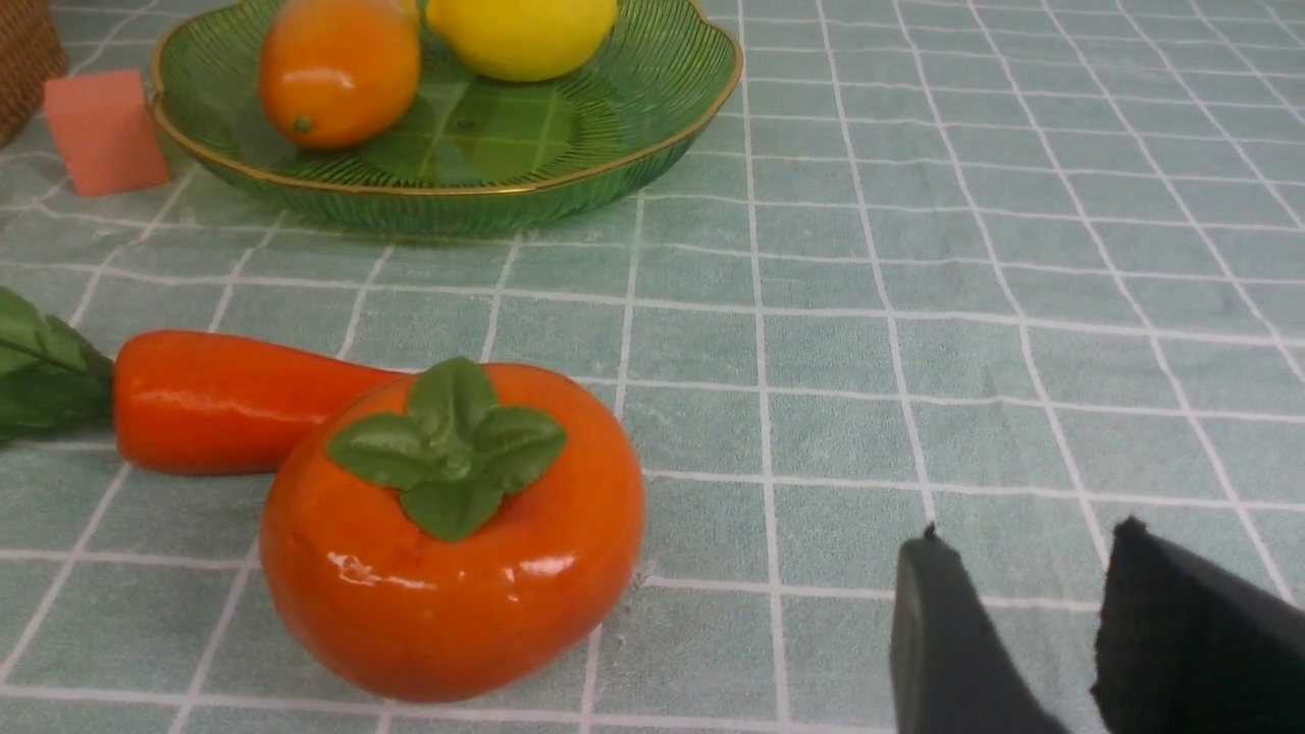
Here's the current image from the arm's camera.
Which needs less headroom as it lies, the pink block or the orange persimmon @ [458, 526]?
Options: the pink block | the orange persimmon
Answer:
the pink block
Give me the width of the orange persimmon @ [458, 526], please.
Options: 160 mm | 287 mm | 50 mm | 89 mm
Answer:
89 mm
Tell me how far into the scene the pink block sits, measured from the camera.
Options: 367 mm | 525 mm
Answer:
367 mm
